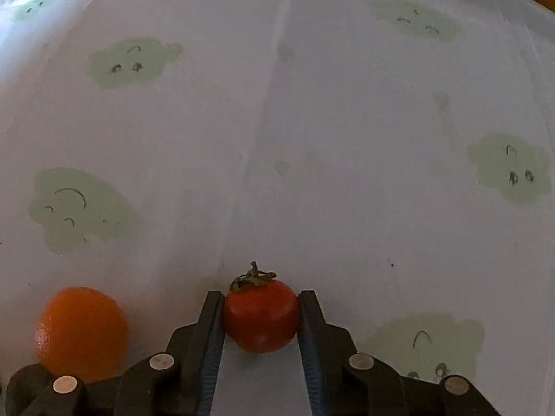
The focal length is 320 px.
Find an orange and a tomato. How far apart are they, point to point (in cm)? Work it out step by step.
Orange: at (82, 328), depth ~ 9.7 cm
Tomato: at (259, 306), depth ~ 10.6 cm
Gap across the image ~ 6.4 cm
Depth gap = 10.6 - 9.7 = 0.9 cm
Distance = sqrt(gap across the image**2 + depth gap**2) = sqrt(6.4**2 + 0.9**2) = 6.5 cm
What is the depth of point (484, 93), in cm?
15.5
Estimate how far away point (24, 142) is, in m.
0.161
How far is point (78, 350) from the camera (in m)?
0.094
